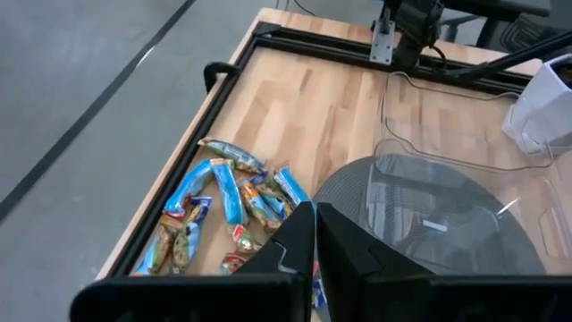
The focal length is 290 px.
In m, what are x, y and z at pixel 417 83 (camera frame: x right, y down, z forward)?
(0.301, -0.187, 0.672)

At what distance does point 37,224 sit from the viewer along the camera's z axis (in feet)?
4.28

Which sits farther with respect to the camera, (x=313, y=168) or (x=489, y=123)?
(x=489, y=123)

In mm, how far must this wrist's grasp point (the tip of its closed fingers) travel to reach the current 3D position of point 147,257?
382

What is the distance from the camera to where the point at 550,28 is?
1.18m

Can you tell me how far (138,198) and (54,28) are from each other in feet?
5.51

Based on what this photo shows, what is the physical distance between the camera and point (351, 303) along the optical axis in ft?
0.21

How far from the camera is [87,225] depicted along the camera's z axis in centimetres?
130.8

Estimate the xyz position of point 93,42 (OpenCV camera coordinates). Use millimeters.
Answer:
(-1385, -860, 2033)

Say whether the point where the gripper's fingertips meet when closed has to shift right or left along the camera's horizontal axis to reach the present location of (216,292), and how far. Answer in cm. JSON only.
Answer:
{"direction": "left", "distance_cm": 1.9}

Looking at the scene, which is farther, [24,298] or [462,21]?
[462,21]

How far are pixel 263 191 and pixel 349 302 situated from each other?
0.41 meters

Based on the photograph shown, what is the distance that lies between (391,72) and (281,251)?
71.0 centimetres

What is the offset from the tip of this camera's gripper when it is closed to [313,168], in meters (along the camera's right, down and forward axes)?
(0.035, -0.010, 0.419)

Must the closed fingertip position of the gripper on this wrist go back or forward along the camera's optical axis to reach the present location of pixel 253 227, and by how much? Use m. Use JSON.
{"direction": "forward", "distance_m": 0.349}

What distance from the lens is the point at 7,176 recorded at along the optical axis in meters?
1.43

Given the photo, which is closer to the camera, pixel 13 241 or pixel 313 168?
pixel 313 168

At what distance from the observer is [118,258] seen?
1.343 ft

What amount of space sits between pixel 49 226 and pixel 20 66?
126.7cm

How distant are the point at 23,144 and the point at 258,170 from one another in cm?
172.8

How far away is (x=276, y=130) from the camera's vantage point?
57.5 cm

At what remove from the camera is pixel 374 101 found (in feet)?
2.07

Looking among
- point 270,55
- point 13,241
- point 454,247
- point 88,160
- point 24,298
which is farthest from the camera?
point 88,160

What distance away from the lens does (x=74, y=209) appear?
1350mm

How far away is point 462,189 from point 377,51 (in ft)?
1.23

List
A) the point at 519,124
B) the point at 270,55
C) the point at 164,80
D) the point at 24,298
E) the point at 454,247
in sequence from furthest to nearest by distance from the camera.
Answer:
the point at 164,80, the point at 24,298, the point at 270,55, the point at 519,124, the point at 454,247

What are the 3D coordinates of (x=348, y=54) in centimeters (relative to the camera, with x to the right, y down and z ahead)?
(14.4, -26.6, 70.0)
